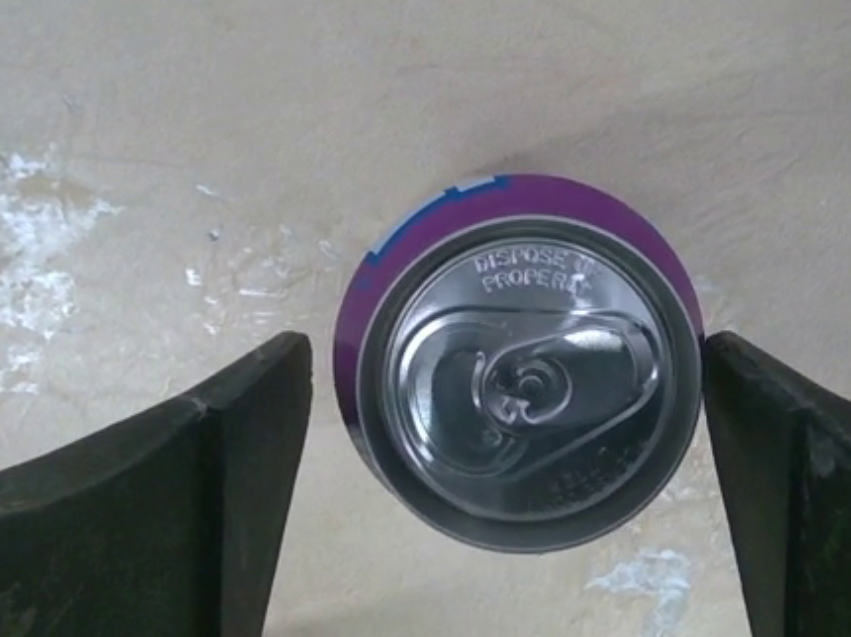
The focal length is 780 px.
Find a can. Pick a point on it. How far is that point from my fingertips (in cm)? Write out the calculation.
Where the fingertips would meet: pixel (507, 350), depth: about 15.0 cm
Can: pixel (521, 327), depth: about 12.1 cm
Forward = object depth - fingertip depth = 12.1 - 15.0 = -2.9 cm
Right of the fingertips: about 0.2 cm
Down from the fingertips: about -0.7 cm
Total distance = sqrt(forward^2 + right^2 + down^2) = sqrt((-2.9)^2 + 0.2^2 + (-0.7)^2) = 3.0 cm
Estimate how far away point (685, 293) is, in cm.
12.9
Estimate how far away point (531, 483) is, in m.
0.125
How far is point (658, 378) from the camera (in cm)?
12.4
